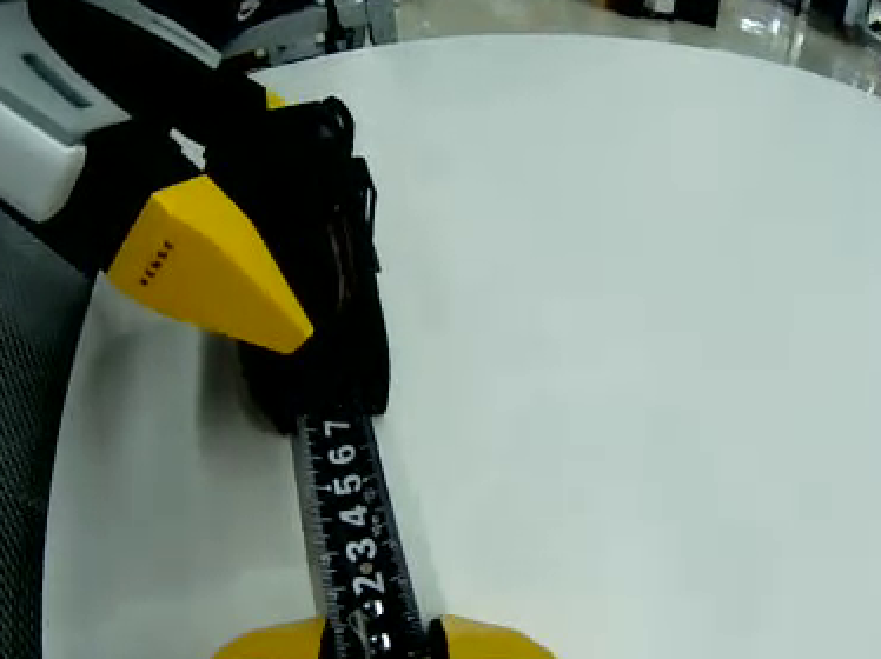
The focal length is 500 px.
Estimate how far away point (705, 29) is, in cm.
283.9
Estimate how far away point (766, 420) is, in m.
0.149
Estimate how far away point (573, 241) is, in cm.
21.1
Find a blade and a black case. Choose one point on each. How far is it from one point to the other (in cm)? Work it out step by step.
Blade: at (352, 514), depth ≈ 13.5 cm
Black case: at (335, 309), depth ≈ 13.5 cm
Difference in the image plane ≈ 5.7 cm
Depth difference = 13.5 - 13.5 = 0.0 cm
Straight-line distance = √(difference in the image plane² + depth difference²) = √(5.7² + 0.0²) = 5.7 cm
